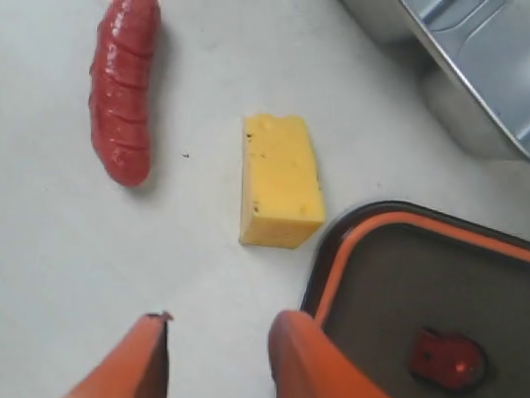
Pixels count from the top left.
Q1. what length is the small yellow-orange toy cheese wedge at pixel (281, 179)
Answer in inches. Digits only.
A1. 2.7

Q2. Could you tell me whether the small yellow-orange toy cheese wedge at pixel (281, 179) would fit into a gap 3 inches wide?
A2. yes

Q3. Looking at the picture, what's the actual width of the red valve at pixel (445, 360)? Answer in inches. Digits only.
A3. 1.2

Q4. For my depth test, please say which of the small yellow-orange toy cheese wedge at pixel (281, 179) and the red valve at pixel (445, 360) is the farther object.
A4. red valve

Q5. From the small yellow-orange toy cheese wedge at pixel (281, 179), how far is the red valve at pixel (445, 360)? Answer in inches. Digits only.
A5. 5.6

